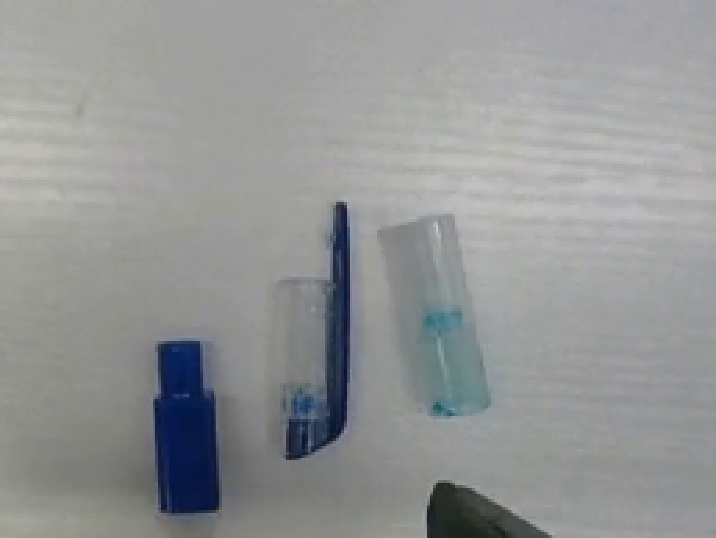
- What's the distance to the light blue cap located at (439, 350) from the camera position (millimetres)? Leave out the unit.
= 215
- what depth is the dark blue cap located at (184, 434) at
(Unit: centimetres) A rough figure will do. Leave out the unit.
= 21
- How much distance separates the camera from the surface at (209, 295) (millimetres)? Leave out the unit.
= 217
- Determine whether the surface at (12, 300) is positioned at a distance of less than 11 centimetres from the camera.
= no
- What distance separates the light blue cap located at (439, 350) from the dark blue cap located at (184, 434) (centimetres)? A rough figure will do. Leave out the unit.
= 5
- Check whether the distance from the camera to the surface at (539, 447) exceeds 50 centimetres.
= no
